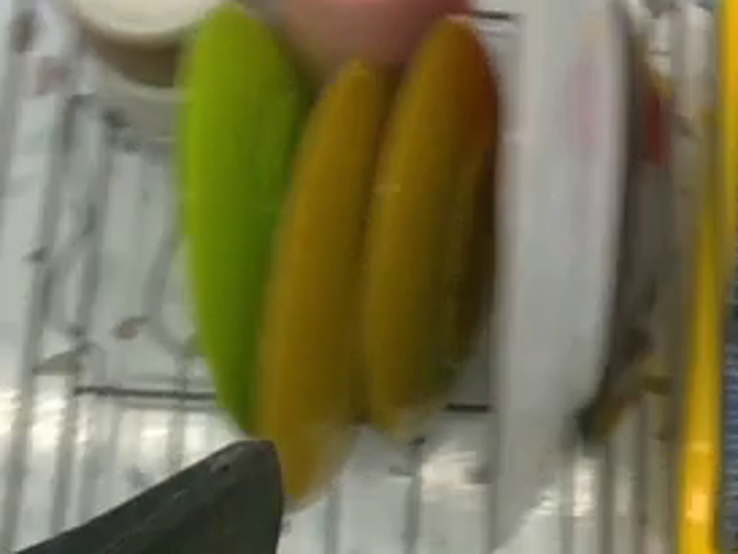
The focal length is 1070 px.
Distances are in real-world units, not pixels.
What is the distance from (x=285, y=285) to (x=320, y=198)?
0.026m

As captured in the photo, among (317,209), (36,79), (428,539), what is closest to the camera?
(317,209)

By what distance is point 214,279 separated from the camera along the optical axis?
1.039 feet

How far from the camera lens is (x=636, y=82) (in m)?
0.299

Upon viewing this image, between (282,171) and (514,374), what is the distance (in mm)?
131

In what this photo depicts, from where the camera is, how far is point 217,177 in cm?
31.9

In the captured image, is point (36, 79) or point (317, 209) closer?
point (317, 209)

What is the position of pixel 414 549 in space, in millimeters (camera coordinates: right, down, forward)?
(19, 109, 425)

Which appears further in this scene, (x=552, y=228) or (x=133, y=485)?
(x=133, y=485)

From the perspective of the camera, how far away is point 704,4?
475mm

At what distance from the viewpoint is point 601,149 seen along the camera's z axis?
265 mm

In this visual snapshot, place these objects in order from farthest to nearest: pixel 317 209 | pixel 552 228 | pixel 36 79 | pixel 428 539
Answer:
pixel 36 79
pixel 428 539
pixel 317 209
pixel 552 228

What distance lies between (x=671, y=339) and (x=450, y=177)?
150mm

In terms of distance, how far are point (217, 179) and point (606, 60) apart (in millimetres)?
117

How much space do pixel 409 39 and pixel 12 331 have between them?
0.211m

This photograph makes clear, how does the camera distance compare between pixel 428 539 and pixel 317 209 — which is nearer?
pixel 317 209

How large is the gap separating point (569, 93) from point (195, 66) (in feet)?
0.403

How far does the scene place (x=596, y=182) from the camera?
0.264 metres

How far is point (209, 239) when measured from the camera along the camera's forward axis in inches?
12.42

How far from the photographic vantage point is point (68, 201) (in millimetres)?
475

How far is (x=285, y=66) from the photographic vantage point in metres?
0.367

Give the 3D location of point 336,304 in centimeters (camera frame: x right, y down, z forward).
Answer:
(-0.8, 0.8, 30.0)

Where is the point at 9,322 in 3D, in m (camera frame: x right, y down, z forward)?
(-0.143, 0.019, 0.463)
